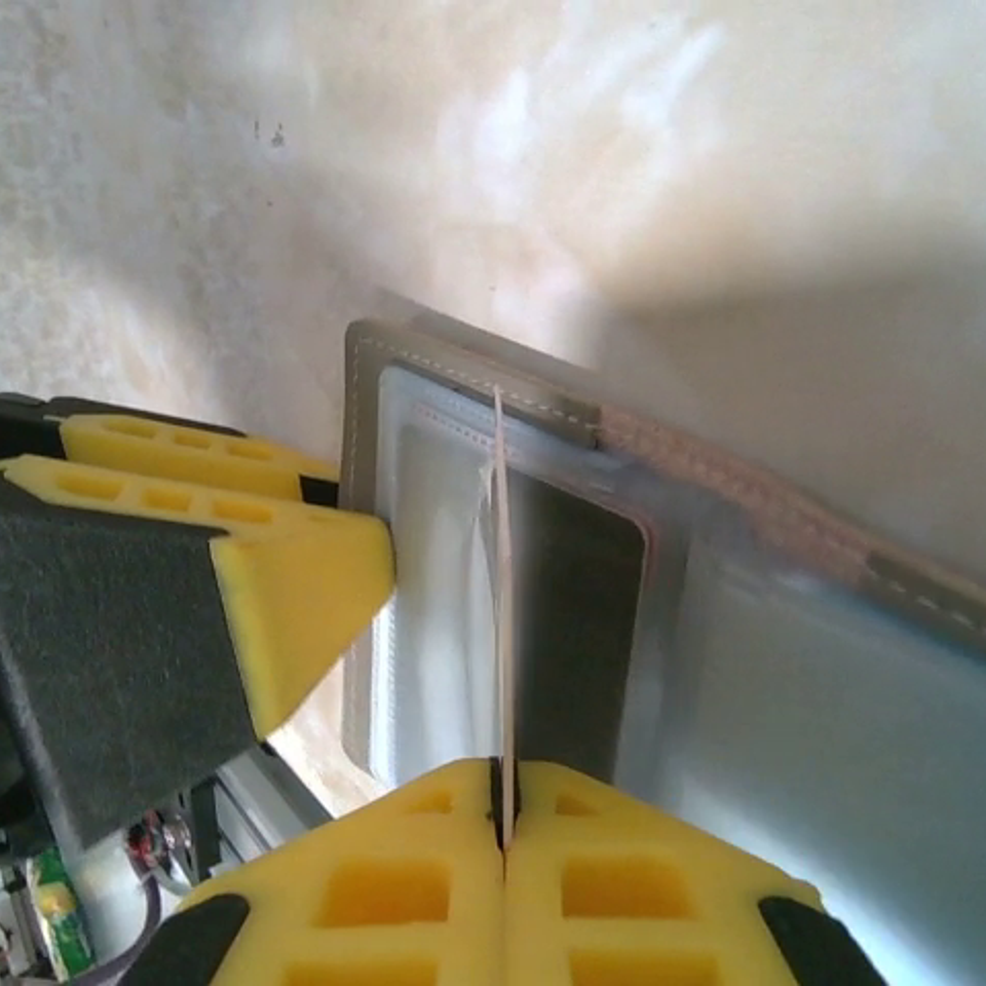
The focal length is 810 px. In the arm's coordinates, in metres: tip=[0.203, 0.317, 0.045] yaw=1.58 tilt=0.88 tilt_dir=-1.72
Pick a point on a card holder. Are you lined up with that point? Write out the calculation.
Card holder: at (765, 668)
Spot straight below the gripper: (685, 703)
Error right in the image ≈ 0.010 m
Error up in the image ≈ 0.010 m
Image right, in the arm's axes = (cos(yaw), sin(yaw)) = (cos(1.58), sin(1.58)) = (-0.009, 1.000)
Image up, in the arm's axes = (-sin(yaw), cos(yaw)) = (-1.000, -0.009)
Move = error right · image right + error up · image up = 0.010 · (-0.009, 1.000) + 0.010 · (-1.000, -0.009) = (-0.010, 0.010) m
New position = tip + move = (0.203, 0.317) + (-0.010, 0.010) = (0.193, 0.327) m
Distance to move = √((-0.010)² + 0.010²) = 0.014 m
Lined up (within 0.02 m)? 0.014 < 0.02, so yes
